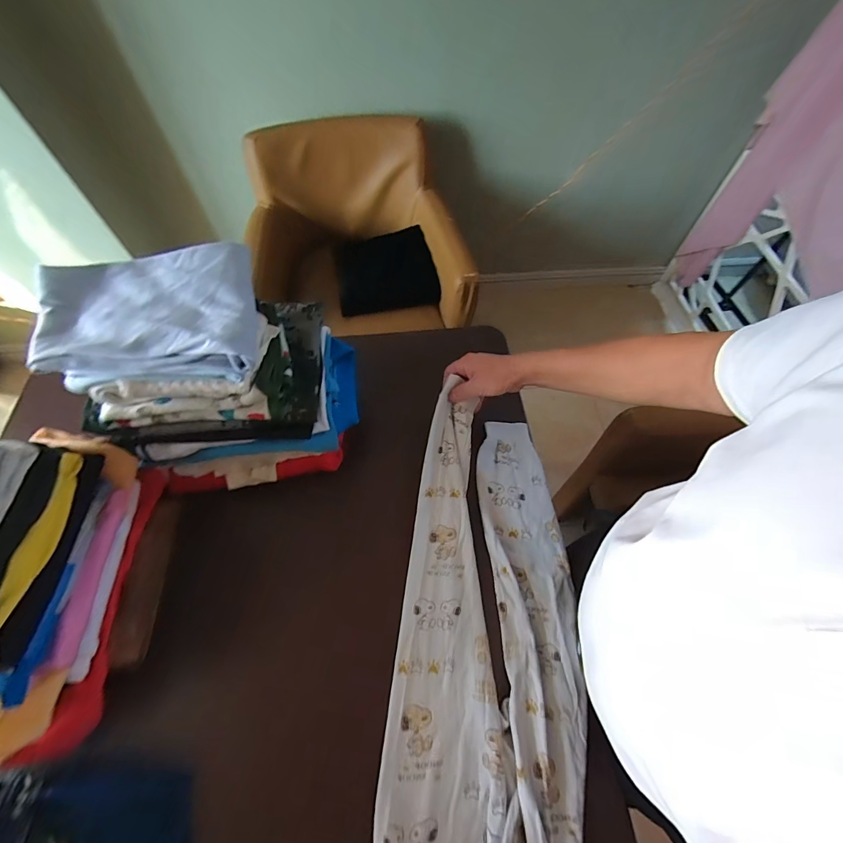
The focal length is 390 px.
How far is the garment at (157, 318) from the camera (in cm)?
45.1
